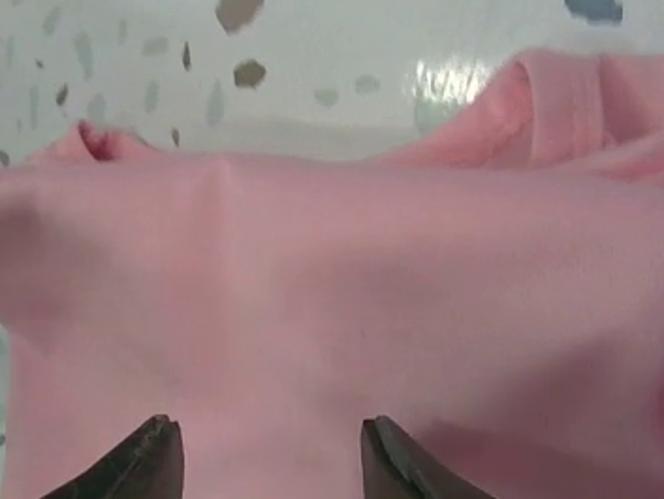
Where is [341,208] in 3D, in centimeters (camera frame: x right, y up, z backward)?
(0.2, 0.9, -17.1)

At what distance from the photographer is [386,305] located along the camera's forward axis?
0.164 meters

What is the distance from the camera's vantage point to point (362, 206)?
168 millimetres

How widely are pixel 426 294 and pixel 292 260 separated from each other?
37 millimetres

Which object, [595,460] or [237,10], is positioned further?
[237,10]

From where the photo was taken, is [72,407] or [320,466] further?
[72,407]

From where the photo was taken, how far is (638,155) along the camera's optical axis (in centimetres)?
14.2

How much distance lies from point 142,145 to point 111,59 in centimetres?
4.0

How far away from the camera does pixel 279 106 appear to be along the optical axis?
22.7 centimetres

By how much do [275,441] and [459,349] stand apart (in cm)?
6.5

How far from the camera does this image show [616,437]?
13.7 centimetres

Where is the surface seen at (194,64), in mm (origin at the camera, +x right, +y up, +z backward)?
(-46, 60, -251)

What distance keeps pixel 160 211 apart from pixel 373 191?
7.1cm

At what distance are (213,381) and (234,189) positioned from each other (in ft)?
0.181

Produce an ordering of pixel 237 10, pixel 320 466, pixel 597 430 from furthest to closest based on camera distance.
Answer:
pixel 237 10
pixel 320 466
pixel 597 430

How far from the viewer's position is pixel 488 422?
0.150 meters

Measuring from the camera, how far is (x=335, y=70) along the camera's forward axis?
0.213 metres

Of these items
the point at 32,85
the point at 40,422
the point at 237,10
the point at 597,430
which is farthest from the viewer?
the point at 32,85

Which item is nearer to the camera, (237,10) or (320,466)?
(320,466)

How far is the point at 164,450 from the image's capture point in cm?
12.0

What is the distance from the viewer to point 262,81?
0.759 feet

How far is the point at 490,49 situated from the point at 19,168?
0.158m

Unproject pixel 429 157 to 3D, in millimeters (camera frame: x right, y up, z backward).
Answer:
(23, 21, -183)
